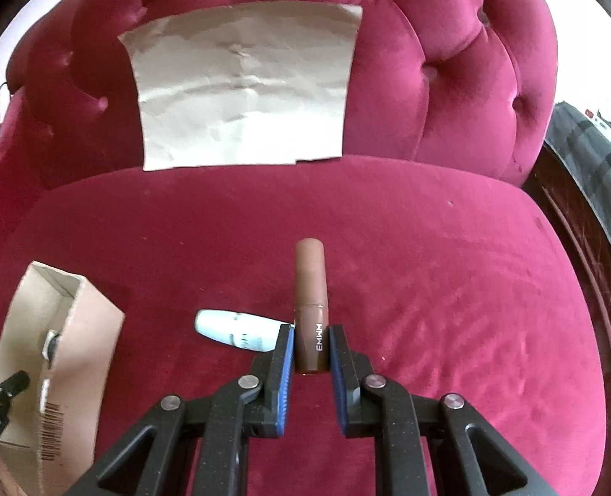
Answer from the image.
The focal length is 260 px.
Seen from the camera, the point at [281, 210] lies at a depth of 27.7 centimetres.
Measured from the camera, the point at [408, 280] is 22.5 centimetres away.
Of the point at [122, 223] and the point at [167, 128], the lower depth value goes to the point at [122, 223].
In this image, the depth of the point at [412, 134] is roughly 34.0 centimetres.
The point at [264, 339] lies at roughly 17.3 centimetres from the camera.
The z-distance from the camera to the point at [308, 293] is 12.9 centimetres.
